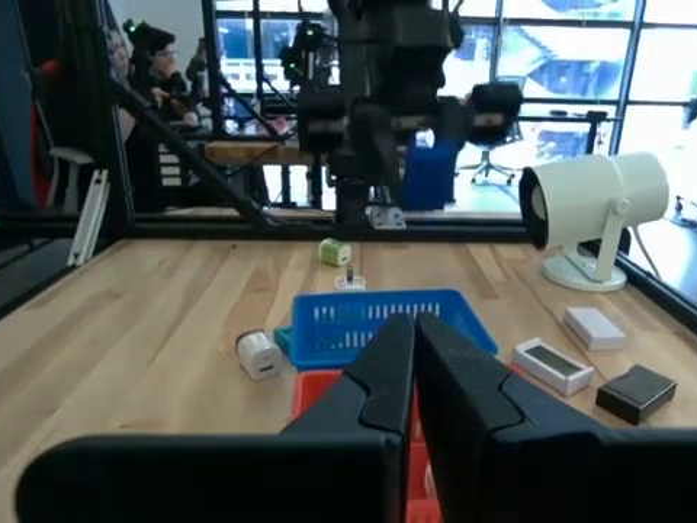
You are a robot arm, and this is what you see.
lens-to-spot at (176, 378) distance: 0.41 meters.
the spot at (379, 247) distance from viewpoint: 0.71 meters.
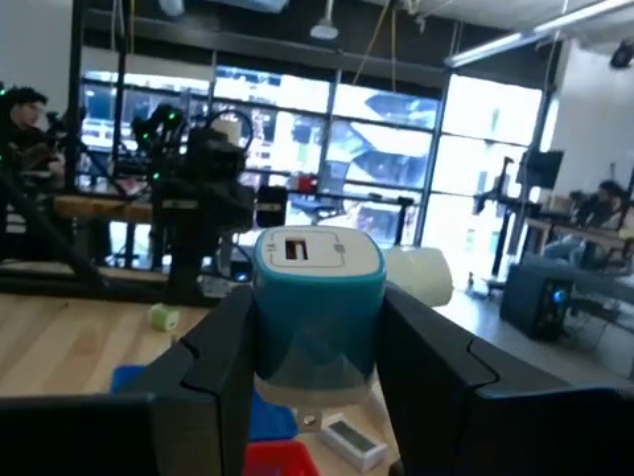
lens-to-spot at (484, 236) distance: 4.03 meters.
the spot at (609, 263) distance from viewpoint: 3.22 meters.
